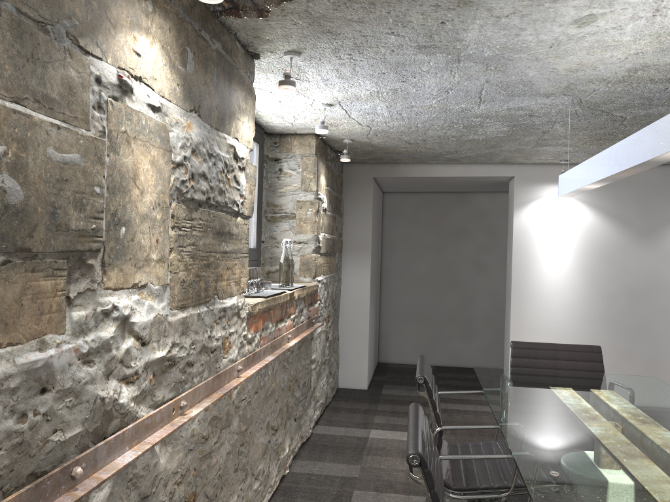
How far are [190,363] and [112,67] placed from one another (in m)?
0.96

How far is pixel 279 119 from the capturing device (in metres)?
3.77

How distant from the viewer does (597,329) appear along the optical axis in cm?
518

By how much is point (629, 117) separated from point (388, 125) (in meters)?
1.45

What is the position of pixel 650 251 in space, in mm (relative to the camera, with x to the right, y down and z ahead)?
(2783, 3, 5125)

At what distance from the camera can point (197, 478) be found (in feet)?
6.68

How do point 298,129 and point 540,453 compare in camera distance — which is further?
point 298,129

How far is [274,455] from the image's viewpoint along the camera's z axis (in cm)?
308

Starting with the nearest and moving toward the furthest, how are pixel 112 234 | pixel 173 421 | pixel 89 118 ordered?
pixel 89 118 → pixel 112 234 → pixel 173 421

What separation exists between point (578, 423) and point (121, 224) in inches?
66.9

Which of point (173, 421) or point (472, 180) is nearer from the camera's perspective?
point (173, 421)

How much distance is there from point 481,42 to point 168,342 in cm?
163

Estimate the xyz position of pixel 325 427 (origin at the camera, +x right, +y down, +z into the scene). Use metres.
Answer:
(-0.07, 1.30, 4.28)

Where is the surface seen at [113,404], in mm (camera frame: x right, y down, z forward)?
(-540, 375, 1414)

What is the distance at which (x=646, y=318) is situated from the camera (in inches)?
202

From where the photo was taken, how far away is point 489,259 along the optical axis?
6.66 m

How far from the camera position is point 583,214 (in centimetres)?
521

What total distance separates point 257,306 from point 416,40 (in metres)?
1.31

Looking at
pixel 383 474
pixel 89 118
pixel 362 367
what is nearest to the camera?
pixel 89 118

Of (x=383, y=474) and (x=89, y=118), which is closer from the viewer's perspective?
(x=89, y=118)

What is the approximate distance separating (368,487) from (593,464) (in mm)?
1765

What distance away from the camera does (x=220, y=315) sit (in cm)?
221

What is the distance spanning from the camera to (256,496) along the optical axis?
2.73 m
